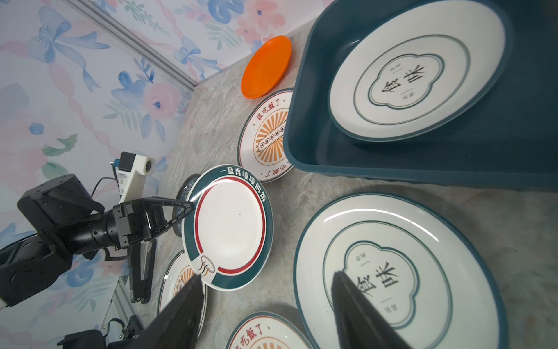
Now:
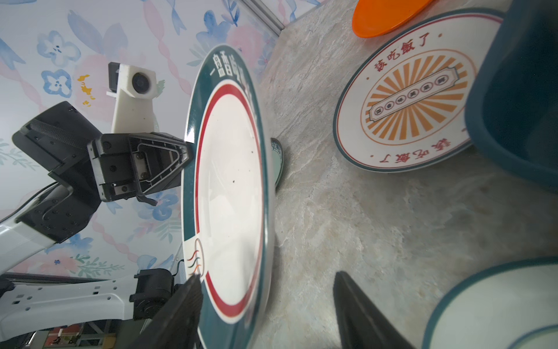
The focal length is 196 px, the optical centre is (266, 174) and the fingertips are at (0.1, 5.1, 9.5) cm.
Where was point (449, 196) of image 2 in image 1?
[298, 188]
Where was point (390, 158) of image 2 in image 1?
[270, 173]
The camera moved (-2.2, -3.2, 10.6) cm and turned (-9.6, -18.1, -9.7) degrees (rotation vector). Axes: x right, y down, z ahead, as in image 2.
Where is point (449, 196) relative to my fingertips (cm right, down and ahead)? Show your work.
Same point in image 1: (298, 188)
Lens distortion: small
Without the rotation = (298, 188) rotated by (9.6, 18.1, 9.7) degrees = (367, 166)
Disparity in x = 367 - 449 = -82 px
Pixels from centre = 367 - 266 = 101 px
Depth = (focal length * move right - pixels from centre * move ahead) / disparity = (196 * (-2.2) - 101 * 10.6) / (-82) = (-431.2 - 1070.6) / (-82) = -1501.8 / (-82) = 18.3 cm
Right of the camera ≈ 17.2 cm
Down from the camera ≈ 1.9 cm
Offset = (right, down, depth) - fingertips = (17.2, 1.9, 18.3) - (0.1, 5.1, 9.5) = (17.1, -3.2, 8.8) cm
Is that point where the fingertips would close? no
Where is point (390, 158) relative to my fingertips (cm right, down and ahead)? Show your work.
Same point in image 1: (270, 173)
Lens distortion: small
Without the rotation = (270, 173) rotated by (9.6, 18.1, 9.7) degrees = (338, 145)
Disparity in x = 338 - 390 = -52 px
Pixels from centre = 338 - 266 = 72 px
Depth = (focal length * move right - pixels from centre * move ahead) / disparity = (196 * (-2.2) - 72 * 10.6) / (-52) = (-431.2 - 763.2) / (-52) = -1194.4 / (-52) = 23.0 cm
Right of the camera ≈ 14.7 cm
Down from the camera ≈ -1.7 cm
Offset = (right, down, depth) - fingertips = (14.7, -1.7, 23.0) - (0.1, 5.1, 9.5) = (14.6, -6.8, 13.5) cm
Is that point where the fingertips would close? no
